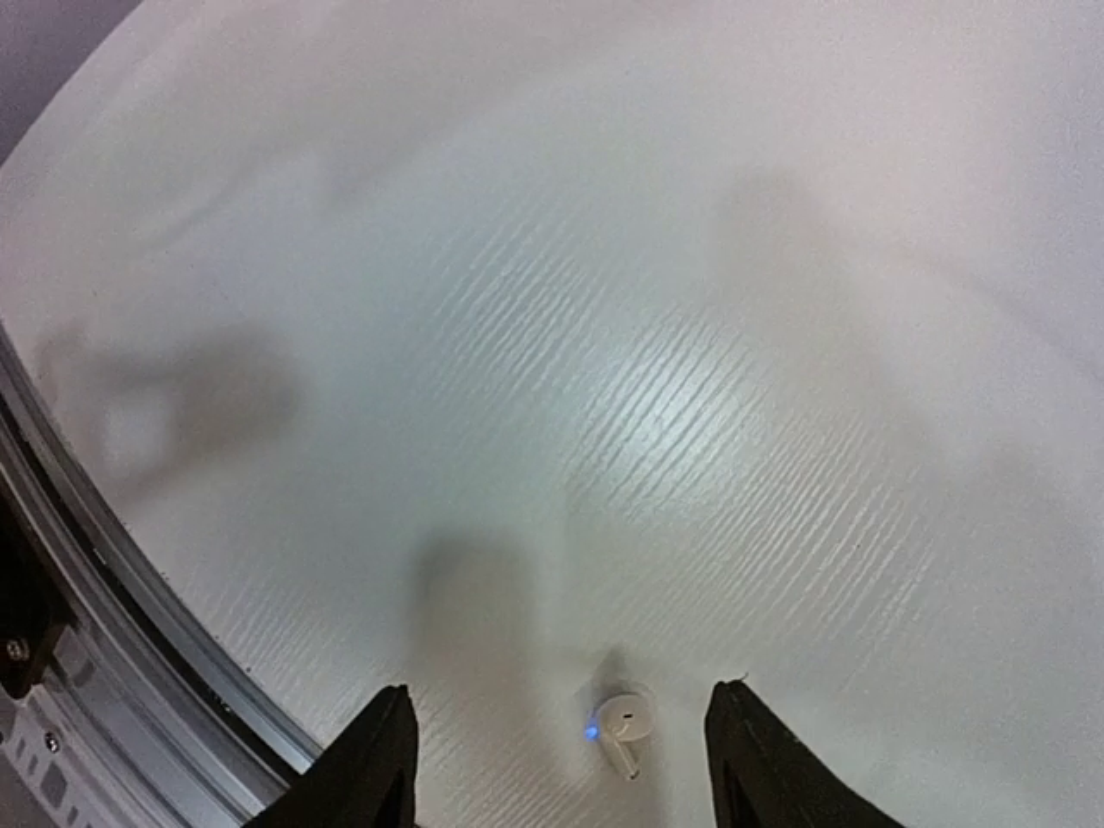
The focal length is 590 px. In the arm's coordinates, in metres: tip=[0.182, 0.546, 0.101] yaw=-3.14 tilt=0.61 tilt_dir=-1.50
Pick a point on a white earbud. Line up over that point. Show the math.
White earbud: at (623, 720)
Going straight down, the gripper lands at: (575, 626)
Error right in the picture: about 0.015 m
Error up in the picture: about -0.032 m
Picture right, in the arm's axes = (cos(yaw), sin(yaw)) = (cos(-3.14), sin(-3.14)) = (-1.000, -0.002)
Picture up, in the arm's axes = (-sin(yaw), cos(yaw)) = (0.002, -1.000)
Move = error right * picture right + error up * picture up = 0.015 * (-1.000, -0.002) + (-0.032) * (0.002, -1.000) = (-0.015, 0.032) m
Target = tip + move = (0.182, 0.546) + (-0.015, 0.032) = (0.167, 0.578) m
Distance to move = sqrt((-0.015)^2 + 0.032^2) = 0.035 m
Lined up before moving (within 0.02 m)? 0.035 >= 0.02, so no
